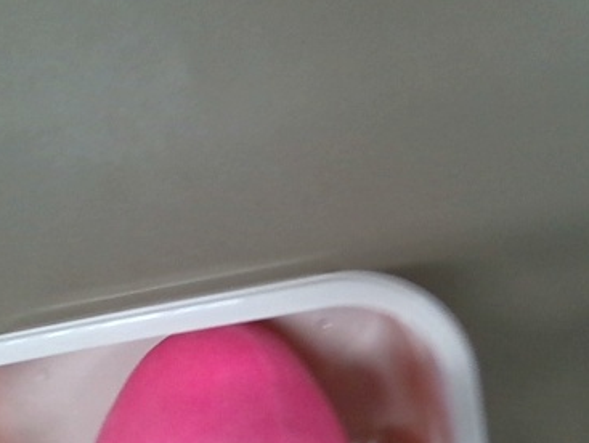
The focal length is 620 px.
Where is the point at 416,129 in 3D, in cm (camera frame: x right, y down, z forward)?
(7.7, -5.8, 41.2)

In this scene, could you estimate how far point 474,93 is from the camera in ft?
1.344

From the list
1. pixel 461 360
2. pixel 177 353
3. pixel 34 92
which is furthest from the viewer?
pixel 34 92

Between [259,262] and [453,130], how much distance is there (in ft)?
0.497

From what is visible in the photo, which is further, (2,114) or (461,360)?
(2,114)

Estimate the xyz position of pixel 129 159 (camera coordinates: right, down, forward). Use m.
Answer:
(-0.110, -0.040, 0.411)

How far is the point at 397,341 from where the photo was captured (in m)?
0.402

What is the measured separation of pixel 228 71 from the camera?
0.407 metres

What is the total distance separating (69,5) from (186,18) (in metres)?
0.076

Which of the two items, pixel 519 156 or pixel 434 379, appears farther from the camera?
pixel 519 156

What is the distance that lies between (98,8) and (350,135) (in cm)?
18.0

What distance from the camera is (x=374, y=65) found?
0.407 meters

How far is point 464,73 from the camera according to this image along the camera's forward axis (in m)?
0.408

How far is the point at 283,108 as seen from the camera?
410 millimetres

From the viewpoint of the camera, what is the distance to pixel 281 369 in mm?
349

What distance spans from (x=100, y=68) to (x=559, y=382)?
374 millimetres

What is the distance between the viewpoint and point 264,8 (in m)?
0.403

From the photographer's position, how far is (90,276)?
0.419 m

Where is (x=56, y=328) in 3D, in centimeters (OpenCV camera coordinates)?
(-11.2, 5.0, 28.2)

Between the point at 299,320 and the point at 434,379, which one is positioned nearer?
the point at 434,379

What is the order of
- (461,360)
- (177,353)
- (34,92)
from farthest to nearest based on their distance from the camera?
(34,92)
(177,353)
(461,360)

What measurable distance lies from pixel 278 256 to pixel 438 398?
0.535ft

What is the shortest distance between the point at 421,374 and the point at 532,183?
16.2 centimetres
